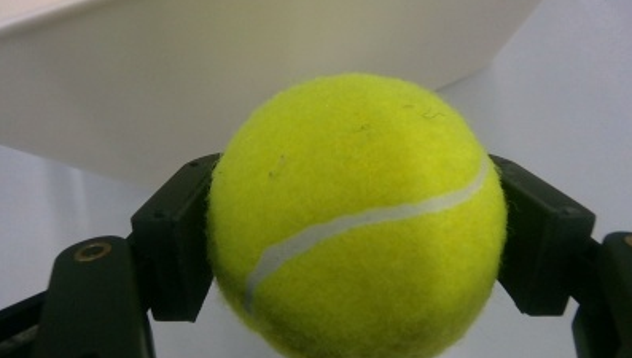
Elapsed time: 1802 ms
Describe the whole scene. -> A bright yellow-green tennis ball with a pale curved seam is held between two black gripper fingers. Behind it is a large, smooth, off-white object at the top of the view. The background is a plain, pale surface.
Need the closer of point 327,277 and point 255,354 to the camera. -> point 327,277
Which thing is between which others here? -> A tennis ball is between two black gripper fingers.
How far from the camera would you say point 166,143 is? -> about 14.6 cm
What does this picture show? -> It shows a close-up of a yellow-green tennis ball held by a black gripper over a pale surface.
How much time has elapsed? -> 1802 ms
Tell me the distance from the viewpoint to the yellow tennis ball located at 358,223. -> about 6.3 cm
